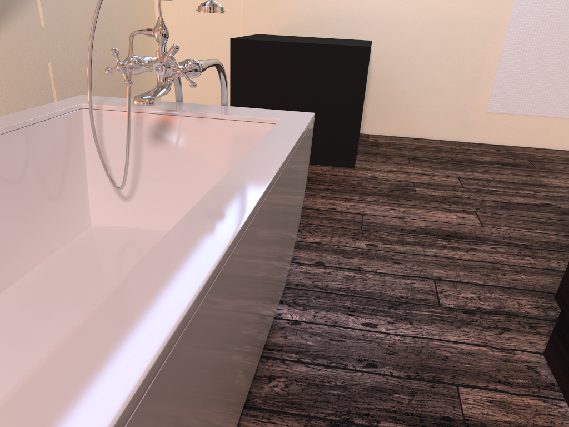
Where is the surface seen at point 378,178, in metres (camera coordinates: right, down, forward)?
(0.60, -0.35, 3.16)

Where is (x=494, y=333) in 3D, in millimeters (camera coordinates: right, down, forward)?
(706, 338, 1654)

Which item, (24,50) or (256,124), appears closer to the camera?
(256,124)

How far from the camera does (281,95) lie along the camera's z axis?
3203 mm

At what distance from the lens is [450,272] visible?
2031 millimetres

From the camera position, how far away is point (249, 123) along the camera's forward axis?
4.83 feet

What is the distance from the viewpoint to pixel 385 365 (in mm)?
1486

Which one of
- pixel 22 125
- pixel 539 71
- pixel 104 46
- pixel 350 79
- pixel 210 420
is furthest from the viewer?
pixel 539 71

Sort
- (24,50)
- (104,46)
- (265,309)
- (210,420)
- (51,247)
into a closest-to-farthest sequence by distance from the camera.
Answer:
1. (210,420)
2. (265,309)
3. (51,247)
4. (24,50)
5. (104,46)

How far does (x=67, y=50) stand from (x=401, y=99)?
2.58 m

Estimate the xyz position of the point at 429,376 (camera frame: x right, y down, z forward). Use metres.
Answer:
(0.43, 0.42, 1.45)

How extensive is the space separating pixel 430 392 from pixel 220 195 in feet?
3.01

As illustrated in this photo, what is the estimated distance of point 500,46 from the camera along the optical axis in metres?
3.86

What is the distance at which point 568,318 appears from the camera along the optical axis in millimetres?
1368

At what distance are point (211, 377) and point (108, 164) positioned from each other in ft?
3.58

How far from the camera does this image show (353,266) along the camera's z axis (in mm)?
2044

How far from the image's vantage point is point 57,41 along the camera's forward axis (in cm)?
294

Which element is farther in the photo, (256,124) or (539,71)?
(539,71)

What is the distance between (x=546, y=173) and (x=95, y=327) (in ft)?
11.9

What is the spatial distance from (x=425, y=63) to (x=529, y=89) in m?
0.85

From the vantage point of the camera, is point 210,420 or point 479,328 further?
point 479,328

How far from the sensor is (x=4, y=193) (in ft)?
4.03

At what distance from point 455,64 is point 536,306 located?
2.73 metres
